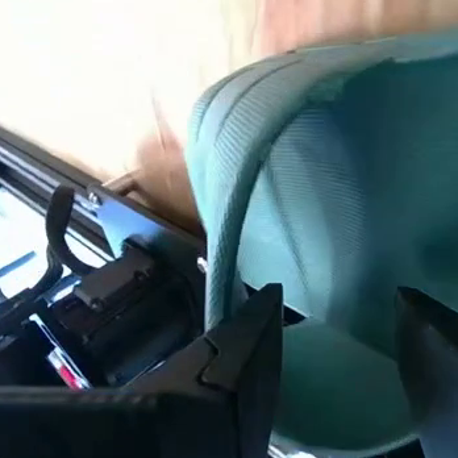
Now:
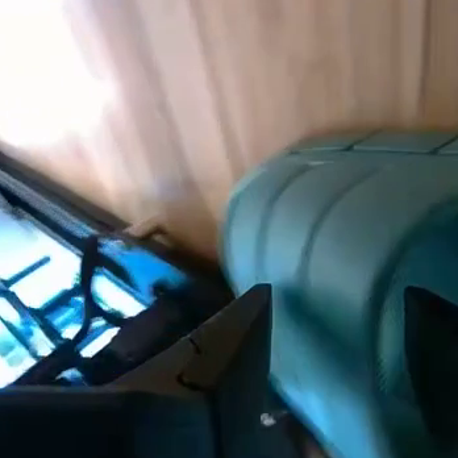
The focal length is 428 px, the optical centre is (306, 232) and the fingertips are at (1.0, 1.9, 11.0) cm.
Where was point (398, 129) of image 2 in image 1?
[360, 37]
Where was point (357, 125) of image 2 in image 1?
[323, 40]
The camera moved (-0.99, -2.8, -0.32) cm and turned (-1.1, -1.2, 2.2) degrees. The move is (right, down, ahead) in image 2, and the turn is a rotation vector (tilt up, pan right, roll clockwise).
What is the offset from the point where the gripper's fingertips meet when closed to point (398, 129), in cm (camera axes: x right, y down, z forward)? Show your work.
In image 1: (360, 37)
Lens distortion: small
With the camera's turn undone = (360, 37) rotated by (1.1, 1.2, -2.2) degrees = (362, 24)
Shift in y = 24 - 129 = -105 px
Pixels from centre = 24 - 232 = -208 px
Depth = (focal length * move down - pixels from centre * move ahead) / shift = (428 * (-2.8) - (-208) * (-0.32)) / (-105) = (-1198.4 - 66.56) / (-105) = -1264.96 / (-105) = 12.0 cm
Right of the camera = (x - centre x) * depth / focal length = (398 - 306) * 12.0 / 428 = 2.6 cm
Down from the camera = (y - centre y) * depth / focal length = (129 - 232) * 12.0 / 428 = -2.9 cm
Offset = (right, down, depth) - fingertips = (2.6, -2.9, 12.0) - (1.0, 1.9, 11.0) = (1.6, -4.8, 1.0) cm
Between the fingers? no
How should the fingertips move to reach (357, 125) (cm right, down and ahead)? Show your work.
In image 1: (323, 40)
Lens distortion: small
With the camera's turn undone = (323, 40) rotated by (1.1, 1.2, -2.2) degrees = (325, 29)
Shift in y = 29 - 125 = -96 px
Pixels from centre = 29 - 232 = -203 px
Depth = (focal length * move down - pixels from centre * move ahead) / shift = (428 * (-2.8) - (-203) * (-0.32)) / (-96) = (-1198.4 - 64.96) / (-96) = -1263.36 / (-96) = 13.2 cm
Right of the camera = (x - centre x) * depth / focal length = (357 - 306) * 13.2 / 428 = 1.6 cm
Down from the camera = (y - centre y) * depth / focal length = (125 - 232) * 13.2 / 428 = -3.3 cm
Offset = (right, down, depth) - fingertips = (1.6, -3.3, 13.2) - (1.0, 1.9, 11.0) = (0.6, -5.2, 2.2) cm
Between the fingers? no
